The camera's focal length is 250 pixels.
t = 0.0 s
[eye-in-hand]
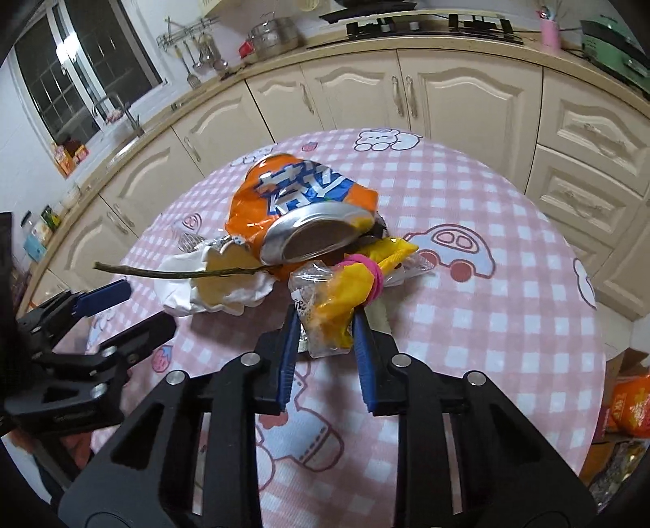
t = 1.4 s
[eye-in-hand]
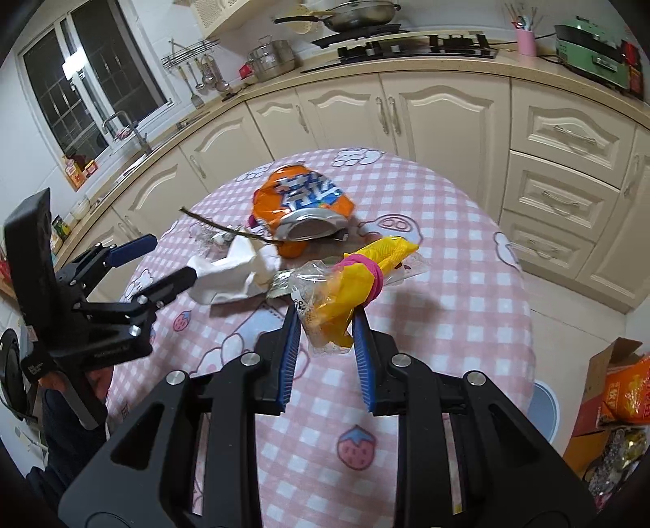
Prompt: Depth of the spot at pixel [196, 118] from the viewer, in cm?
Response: The depth of the spot at pixel [196, 118] is 114.1 cm.

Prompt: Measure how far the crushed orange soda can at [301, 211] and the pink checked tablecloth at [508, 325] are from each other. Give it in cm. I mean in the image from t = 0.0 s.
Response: Going straight from the crushed orange soda can at [301, 211] to the pink checked tablecloth at [508, 325] covers 13.5 cm.

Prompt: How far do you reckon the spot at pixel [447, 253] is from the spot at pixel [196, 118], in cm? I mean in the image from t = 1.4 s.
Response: The spot at pixel [447, 253] and the spot at pixel [196, 118] sit about 146.7 cm from each other.

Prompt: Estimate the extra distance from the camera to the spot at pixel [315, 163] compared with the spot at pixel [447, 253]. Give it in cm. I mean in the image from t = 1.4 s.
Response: The additional distance from the camera to the spot at pixel [315, 163], beyond the spot at pixel [447, 253], is 18.5 cm.

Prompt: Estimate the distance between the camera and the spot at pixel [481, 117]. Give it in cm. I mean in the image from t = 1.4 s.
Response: The camera is separated from the spot at pixel [481, 117] by 53.4 cm.

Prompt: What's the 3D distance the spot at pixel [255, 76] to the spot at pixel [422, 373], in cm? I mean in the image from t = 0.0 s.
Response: The segment joining the spot at pixel [255, 76] and the spot at pixel [422, 373] has a length of 125.3 cm.

